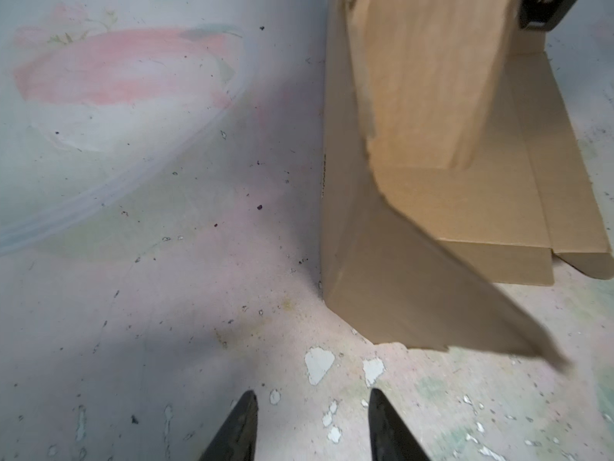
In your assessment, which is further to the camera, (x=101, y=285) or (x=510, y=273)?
(x=510, y=273)

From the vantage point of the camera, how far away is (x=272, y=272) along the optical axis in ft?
0.594

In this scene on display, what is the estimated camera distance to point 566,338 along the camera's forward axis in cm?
18.3

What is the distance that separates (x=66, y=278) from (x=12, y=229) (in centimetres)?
5.2

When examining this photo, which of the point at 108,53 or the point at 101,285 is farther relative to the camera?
the point at 108,53

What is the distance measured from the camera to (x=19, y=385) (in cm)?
14.6

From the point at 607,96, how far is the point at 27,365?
54.2 centimetres

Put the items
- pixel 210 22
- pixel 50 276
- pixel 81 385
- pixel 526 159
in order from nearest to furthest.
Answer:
1. pixel 81 385
2. pixel 50 276
3. pixel 526 159
4. pixel 210 22

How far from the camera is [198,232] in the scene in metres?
0.187

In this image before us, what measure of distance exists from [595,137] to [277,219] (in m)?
0.322

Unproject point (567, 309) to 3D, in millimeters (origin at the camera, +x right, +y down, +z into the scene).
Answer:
(200, 56, 191)

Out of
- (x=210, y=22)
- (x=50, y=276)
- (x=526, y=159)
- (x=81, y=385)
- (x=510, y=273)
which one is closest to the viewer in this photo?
(x=81, y=385)

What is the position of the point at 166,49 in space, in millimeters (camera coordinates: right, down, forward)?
(-125, -150, 246)

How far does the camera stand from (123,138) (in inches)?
8.26

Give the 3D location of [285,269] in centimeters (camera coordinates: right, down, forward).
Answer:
(-1.5, 2.7, 18.3)

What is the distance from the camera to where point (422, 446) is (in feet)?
0.493

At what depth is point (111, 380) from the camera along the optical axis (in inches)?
5.92

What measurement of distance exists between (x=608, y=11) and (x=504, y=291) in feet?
1.298

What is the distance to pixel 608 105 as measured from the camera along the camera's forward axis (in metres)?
0.277

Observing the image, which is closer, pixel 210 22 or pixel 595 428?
pixel 595 428

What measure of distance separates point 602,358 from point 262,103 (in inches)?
12.75

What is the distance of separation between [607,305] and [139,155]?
38.0 centimetres

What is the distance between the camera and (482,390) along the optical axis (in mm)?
165
